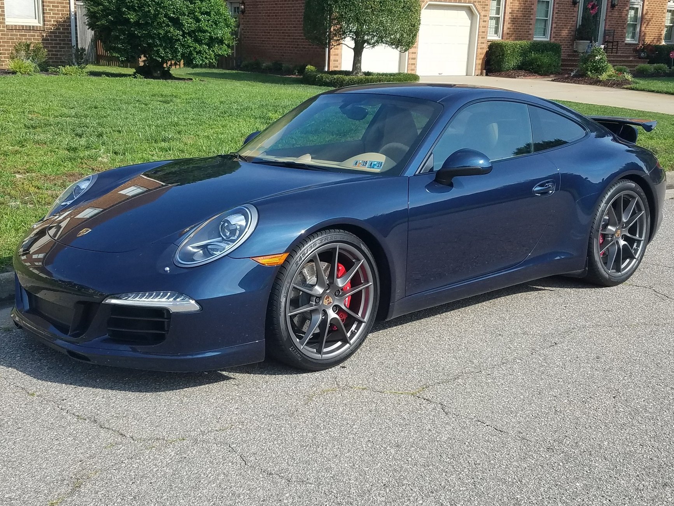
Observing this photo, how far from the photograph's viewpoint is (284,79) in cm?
2298

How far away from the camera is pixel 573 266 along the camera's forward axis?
17.4 feet

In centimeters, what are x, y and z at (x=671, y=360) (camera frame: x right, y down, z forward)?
(184, 59, 431)

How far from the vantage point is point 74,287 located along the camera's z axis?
3.64m

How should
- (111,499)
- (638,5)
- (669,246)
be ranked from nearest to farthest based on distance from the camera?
(111,499)
(669,246)
(638,5)

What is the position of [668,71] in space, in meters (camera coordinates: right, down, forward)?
(12.28, -6.74, 29.11)

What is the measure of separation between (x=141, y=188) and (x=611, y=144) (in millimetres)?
3317

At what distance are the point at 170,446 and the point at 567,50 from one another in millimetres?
30335

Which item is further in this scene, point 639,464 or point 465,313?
point 465,313

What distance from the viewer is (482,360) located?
4.26 m

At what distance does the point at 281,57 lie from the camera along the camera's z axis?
27.0 metres

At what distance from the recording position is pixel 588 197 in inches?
206

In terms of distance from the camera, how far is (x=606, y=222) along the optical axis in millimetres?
5496

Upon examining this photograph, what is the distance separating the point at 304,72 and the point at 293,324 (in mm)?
19359

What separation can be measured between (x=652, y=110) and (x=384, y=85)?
534 inches

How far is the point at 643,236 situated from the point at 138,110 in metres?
7.72

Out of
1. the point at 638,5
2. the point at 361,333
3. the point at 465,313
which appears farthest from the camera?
the point at 638,5

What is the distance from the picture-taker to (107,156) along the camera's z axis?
8.39 metres

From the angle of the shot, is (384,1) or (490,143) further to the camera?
(384,1)

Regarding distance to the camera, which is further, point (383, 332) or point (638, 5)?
point (638, 5)

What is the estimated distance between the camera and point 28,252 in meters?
4.09

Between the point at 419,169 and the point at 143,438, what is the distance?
211 centimetres

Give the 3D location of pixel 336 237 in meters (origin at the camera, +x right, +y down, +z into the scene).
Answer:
(0.00, -0.08, 3.96)
